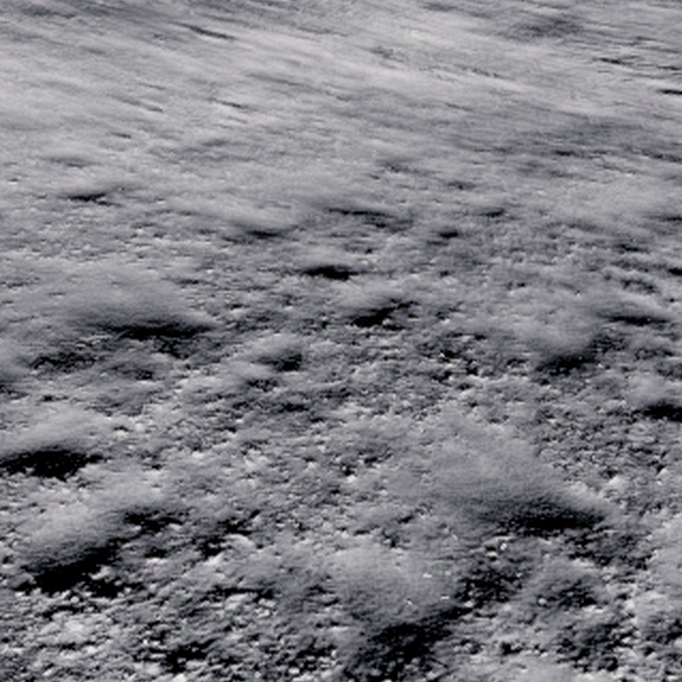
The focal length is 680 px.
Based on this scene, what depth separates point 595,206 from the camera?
11.6m

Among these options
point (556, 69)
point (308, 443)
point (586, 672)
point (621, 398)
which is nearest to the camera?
point (586, 672)

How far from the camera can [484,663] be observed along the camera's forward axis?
422 centimetres

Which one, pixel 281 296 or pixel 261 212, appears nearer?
pixel 281 296

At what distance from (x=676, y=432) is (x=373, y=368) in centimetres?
310

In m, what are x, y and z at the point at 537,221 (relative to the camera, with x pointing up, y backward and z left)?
(1.83, -10.65, -3.09)

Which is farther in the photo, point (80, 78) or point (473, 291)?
point (80, 78)

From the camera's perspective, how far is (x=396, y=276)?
8502mm

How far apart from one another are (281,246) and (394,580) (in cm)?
504

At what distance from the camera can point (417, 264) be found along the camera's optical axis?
8876 mm

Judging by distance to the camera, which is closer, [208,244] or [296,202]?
[208,244]

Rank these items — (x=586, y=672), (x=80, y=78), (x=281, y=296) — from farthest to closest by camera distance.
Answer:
(x=80, y=78) → (x=281, y=296) → (x=586, y=672)

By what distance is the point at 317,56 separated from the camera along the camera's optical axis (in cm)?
1632

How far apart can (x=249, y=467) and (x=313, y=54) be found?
43.6ft

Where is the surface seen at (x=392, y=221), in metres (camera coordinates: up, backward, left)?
(1.66, -9.85, -0.76)

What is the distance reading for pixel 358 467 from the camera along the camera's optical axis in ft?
18.4

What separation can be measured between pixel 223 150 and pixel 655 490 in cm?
817

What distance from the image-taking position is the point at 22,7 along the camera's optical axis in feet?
47.9

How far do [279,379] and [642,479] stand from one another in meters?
3.44

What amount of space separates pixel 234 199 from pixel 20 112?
371 centimetres

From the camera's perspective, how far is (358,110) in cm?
1391

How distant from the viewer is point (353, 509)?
5.19m

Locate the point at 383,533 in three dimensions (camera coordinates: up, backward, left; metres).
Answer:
(-1.46, -5.03, -0.33)
